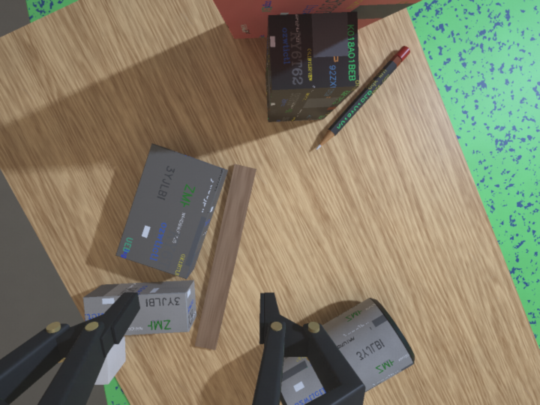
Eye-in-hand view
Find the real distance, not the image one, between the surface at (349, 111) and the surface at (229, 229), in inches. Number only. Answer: 6.6
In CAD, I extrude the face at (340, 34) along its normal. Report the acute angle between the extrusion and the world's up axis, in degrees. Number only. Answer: 0
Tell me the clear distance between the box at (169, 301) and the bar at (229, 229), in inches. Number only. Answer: 0.2
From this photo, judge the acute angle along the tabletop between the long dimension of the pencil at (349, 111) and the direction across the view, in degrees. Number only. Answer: 48
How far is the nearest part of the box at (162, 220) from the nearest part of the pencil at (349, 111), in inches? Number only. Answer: 3.6
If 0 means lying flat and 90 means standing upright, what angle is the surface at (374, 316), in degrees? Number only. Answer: 63
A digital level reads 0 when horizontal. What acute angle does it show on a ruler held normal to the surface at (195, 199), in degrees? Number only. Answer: 90
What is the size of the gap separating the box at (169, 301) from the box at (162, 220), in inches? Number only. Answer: 0.5
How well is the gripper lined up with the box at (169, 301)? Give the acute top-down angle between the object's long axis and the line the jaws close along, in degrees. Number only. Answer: 3
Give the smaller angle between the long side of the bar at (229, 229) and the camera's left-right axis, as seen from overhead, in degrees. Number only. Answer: 77
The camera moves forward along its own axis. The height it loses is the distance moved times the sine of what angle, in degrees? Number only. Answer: 85
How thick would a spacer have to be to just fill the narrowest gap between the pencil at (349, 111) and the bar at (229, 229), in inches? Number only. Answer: 2.5
